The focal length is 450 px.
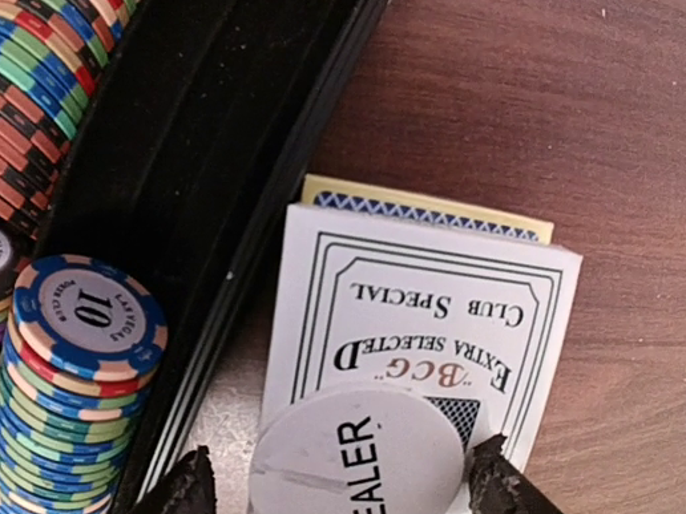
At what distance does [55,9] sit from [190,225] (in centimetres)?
6.4

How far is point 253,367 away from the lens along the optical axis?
0.125 m

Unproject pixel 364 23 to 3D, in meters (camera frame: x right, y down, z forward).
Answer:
(0.005, -0.048, 0.085)

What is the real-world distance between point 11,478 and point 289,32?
13.5cm

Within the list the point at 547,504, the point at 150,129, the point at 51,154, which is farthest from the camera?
the point at 150,129

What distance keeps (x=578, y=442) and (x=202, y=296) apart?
13.6 centimetres

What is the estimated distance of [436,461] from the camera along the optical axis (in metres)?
0.091

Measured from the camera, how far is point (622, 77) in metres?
0.123

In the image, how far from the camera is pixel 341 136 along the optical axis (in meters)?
0.120

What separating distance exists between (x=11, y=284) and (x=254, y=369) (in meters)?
0.071

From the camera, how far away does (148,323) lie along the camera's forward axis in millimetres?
104

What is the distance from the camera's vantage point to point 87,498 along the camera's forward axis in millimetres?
90

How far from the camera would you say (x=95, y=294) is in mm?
99

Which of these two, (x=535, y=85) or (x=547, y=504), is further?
(x=535, y=85)

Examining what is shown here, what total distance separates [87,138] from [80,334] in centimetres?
4.7

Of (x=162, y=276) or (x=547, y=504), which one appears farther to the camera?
(x=162, y=276)

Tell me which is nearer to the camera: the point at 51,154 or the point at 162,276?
the point at 51,154

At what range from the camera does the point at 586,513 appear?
0.144m

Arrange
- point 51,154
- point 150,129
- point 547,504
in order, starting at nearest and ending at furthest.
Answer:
point 547,504 < point 51,154 < point 150,129

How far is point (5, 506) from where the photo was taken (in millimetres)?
82

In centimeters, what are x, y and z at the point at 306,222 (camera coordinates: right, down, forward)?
(-0.7, -0.6, 8.4)

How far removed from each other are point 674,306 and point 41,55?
0.206m

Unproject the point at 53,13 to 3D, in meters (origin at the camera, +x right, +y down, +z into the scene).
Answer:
(-0.062, -0.051, 0.073)
